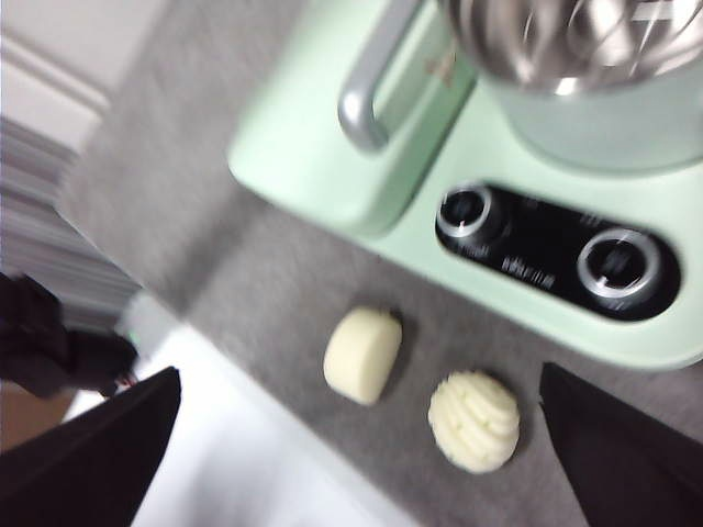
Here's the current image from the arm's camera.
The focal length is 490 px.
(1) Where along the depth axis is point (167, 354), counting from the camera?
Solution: 19.8 in.
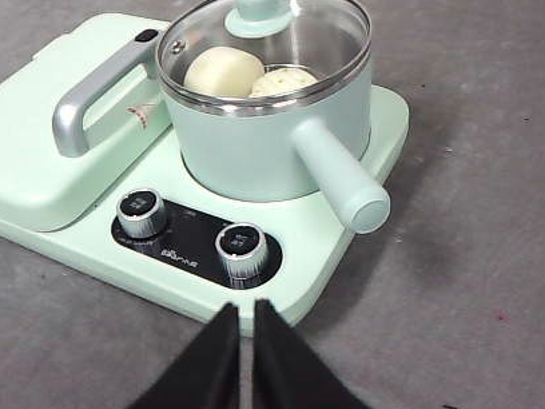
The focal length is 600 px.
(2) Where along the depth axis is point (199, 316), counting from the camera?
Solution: 15.4 in.
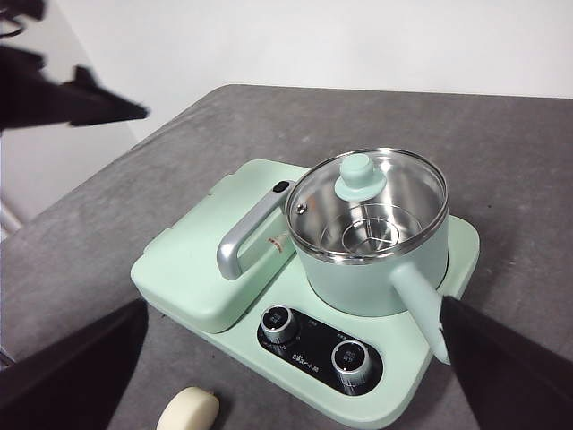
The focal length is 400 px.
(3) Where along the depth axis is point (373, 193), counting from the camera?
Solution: 14.4 in.
